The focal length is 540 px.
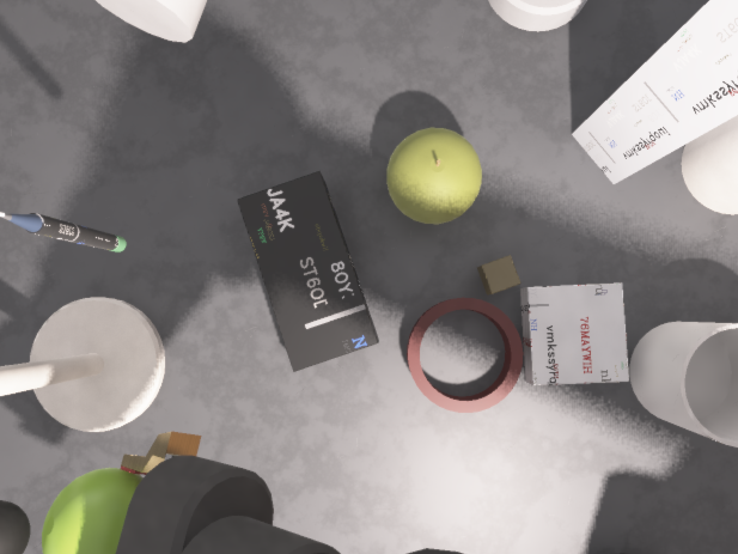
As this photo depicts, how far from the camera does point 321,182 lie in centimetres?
44.9

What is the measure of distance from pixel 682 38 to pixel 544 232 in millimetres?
199

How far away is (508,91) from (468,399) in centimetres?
27.4

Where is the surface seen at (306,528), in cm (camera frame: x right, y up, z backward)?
(-5.4, -21.8, -47.1)

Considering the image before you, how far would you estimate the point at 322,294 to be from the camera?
443mm

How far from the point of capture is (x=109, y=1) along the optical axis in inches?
14.28

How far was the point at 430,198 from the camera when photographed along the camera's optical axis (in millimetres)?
419

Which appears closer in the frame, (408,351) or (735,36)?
(735,36)

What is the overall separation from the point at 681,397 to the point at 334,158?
336 millimetres

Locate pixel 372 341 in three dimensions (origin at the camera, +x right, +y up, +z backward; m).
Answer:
(0.003, -0.052, -0.439)

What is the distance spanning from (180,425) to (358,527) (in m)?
0.18

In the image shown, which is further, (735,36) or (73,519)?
(73,519)

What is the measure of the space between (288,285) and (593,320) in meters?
0.25

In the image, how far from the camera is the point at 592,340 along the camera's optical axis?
1.461ft

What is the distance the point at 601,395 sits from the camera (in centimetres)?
46.9

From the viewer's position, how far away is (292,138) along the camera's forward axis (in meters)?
0.49

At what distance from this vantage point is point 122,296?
19.28 inches

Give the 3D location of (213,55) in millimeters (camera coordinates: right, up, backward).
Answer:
(-142, 202, -500)

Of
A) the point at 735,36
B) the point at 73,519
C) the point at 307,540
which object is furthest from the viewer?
the point at 73,519

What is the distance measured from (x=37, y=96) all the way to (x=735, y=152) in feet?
1.94

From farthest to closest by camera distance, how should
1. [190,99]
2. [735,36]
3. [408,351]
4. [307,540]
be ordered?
[190,99] > [408,351] > [735,36] > [307,540]

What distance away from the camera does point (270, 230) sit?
0.45m
